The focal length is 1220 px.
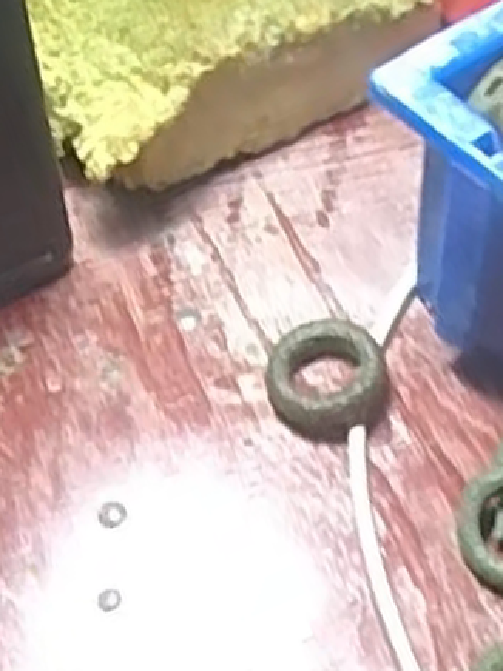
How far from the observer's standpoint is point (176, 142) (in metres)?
0.344

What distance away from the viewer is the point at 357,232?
14.04 inches

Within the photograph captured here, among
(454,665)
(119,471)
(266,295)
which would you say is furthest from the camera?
(266,295)

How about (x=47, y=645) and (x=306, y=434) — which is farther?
(x=306, y=434)

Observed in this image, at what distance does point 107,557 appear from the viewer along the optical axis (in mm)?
295

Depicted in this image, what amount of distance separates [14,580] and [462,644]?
10.2cm

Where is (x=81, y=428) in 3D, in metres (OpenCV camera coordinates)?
(-0.043, 0.023, 0.317)

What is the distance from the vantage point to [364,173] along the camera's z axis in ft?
1.215

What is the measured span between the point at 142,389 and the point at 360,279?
0.070 m

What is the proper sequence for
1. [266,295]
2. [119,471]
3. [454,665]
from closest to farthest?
1. [454,665]
2. [119,471]
3. [266,295]

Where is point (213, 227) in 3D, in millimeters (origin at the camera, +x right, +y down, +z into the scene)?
(-11, -32, 357)

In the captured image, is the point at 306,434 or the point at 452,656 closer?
the point at 452,656

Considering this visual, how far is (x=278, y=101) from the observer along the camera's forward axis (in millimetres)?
362

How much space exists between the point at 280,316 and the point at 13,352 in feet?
0.239

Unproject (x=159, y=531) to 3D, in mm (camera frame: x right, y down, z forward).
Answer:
(-22, 46, 298)

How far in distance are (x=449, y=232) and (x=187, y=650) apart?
11.1 cm

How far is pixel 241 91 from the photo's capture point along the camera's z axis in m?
0.349

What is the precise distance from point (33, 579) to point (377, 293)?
119 mm

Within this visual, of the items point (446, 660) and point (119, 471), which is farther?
point (119, 471)

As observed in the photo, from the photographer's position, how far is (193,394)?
1.058 ft

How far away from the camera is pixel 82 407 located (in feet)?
1.048

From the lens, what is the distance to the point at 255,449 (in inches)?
12.25

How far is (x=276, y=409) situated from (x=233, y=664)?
0.066m
